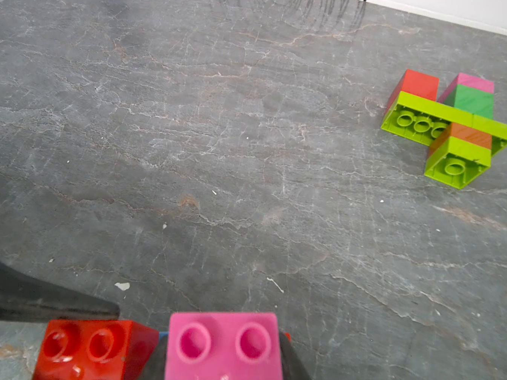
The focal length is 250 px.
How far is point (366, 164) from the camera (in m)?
0.247
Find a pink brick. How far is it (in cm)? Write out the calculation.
Pixel: (223, 370)
Edge pixels: (165, 371), (283, 371)
Apparent span = 283 - 165 = 118 px
Real span ≈ 3.1 cm
Distance = focal length * real span / apparent span = 250 * 3.1 / 118 = 6.6 cm
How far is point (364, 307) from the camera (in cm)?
18.4
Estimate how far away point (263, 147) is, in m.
0.259
